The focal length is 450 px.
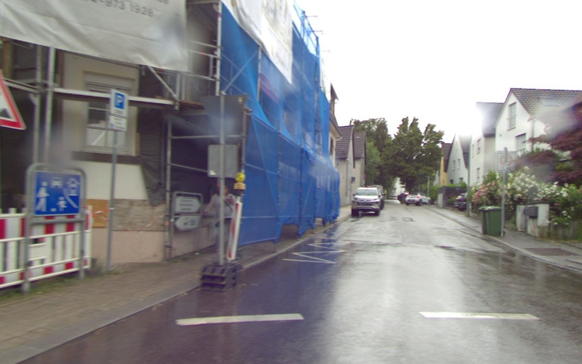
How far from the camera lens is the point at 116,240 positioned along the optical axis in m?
8.46

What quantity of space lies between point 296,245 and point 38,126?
6979 mm

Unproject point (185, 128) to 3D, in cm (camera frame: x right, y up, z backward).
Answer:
(-235, 115, -992)

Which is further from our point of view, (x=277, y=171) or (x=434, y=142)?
(x=434, y=142)

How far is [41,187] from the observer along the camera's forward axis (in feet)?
19.9

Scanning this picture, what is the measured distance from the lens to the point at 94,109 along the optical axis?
8.69 meters

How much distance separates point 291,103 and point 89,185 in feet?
24.8

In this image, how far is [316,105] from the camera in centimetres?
1882

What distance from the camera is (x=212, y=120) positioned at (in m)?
7.19

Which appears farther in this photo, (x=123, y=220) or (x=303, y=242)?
(x=303, y=242)

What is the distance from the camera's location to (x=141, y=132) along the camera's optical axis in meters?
8.81

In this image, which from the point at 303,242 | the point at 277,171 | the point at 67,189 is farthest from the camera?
the point at 303,242

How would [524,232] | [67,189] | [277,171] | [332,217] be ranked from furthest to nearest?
[332,217] > [524,232] > [277,171] > [67,189]

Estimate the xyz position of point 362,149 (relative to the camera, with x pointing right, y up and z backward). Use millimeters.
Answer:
(10049, 4410, -63368)

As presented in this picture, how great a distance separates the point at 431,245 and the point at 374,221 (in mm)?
9398

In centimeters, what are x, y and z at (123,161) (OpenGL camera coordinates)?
(-324, 39, -859)

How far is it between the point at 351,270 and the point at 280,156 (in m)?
3.62

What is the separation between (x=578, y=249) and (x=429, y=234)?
4730 millimetres

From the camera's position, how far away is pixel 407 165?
207ft

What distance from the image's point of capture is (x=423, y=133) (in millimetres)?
65166

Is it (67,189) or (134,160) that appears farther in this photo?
(134,160)

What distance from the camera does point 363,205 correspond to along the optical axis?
2870 centimetres

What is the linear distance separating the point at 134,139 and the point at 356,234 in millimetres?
8858
